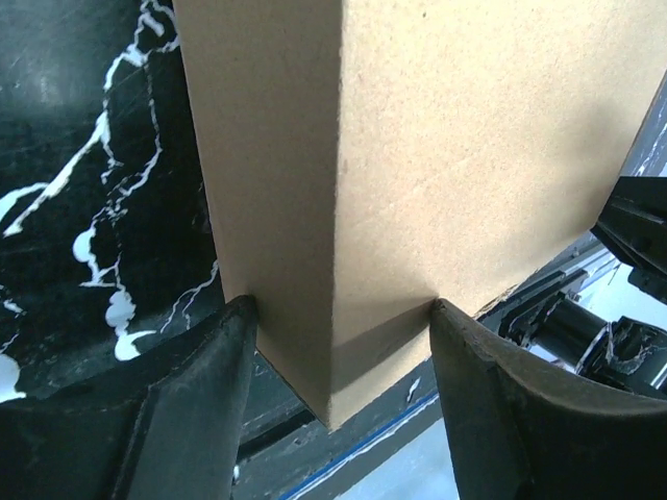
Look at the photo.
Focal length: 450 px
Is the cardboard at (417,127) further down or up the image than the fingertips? Up
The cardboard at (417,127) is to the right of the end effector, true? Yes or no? Yes
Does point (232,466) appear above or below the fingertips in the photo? Below
